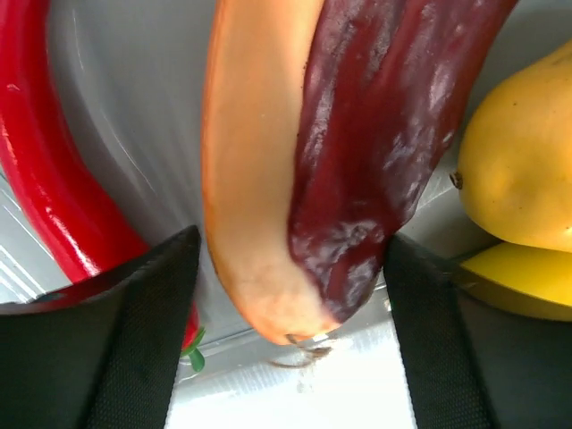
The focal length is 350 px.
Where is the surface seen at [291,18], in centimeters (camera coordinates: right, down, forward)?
(0.0, -5.1, 8.9)

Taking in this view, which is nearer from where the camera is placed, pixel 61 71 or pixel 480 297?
pixel 480 297

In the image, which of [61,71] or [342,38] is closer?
[342,38]

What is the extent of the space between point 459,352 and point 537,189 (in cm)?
5.8

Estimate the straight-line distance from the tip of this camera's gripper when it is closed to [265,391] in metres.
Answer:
0.100

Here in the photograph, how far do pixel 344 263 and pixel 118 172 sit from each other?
0.315 ft

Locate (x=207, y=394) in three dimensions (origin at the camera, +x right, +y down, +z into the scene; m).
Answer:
(-0.047, 0.102, 0.200)

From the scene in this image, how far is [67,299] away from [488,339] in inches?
3.60

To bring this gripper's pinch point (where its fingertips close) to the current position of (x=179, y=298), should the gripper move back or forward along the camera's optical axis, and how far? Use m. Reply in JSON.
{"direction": "back", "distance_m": 0.024}

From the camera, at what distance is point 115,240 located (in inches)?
5.03

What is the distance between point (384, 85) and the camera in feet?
0.322

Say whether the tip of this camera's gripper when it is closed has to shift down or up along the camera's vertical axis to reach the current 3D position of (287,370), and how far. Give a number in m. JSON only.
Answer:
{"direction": "down", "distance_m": 0.069}

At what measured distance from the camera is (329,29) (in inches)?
3.62

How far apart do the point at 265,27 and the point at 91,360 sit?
87mm

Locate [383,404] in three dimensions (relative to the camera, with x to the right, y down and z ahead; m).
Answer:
(0.057, 0.114, 0.211)

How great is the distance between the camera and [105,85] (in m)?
0.126

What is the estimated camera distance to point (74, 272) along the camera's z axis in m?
0.124

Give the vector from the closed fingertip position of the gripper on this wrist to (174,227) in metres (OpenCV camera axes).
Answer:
(-0.049, -0.012, 0.003)

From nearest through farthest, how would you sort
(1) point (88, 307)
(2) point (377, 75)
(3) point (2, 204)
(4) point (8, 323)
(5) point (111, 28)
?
(4) point (8, 323)
(1) point (88, 307)
(2) point (377, 75)
(5) point (111, 28)
(3) point (2, 204)

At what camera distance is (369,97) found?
0.100 meters

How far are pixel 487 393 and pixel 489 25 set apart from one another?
93 millimetres

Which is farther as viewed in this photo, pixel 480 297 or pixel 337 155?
pixel 337 155

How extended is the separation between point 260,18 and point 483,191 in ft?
0.290

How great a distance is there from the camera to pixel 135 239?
136 mm

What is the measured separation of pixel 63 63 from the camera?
0.120 metres

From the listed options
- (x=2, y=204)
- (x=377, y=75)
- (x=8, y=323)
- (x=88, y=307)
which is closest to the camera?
(x=8, y=323)

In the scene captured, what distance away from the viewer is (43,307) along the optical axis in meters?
0.070
